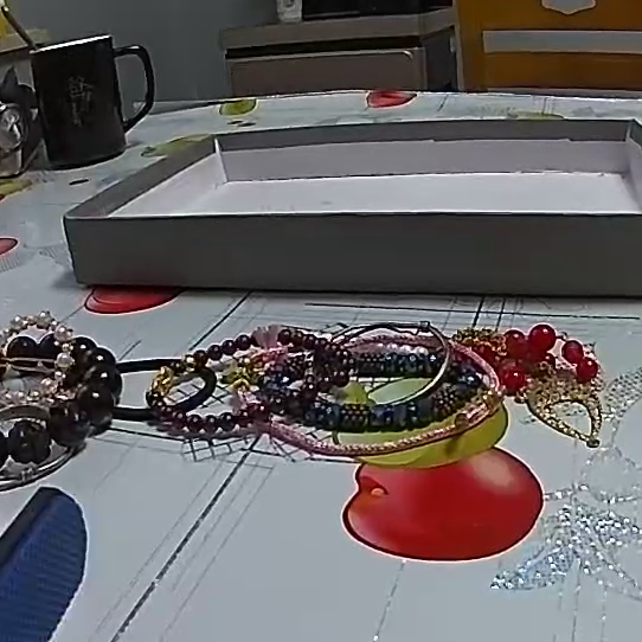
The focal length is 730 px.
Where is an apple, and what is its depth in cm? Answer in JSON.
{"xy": [468, 509], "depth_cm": 18.7}
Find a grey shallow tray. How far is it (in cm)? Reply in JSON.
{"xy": [368, 242], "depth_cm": 30.8}
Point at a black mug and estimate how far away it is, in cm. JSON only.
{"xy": [79, 97], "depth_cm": 61.8}
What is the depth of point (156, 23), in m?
1.639
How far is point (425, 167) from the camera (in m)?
0.482
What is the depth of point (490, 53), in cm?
130.5
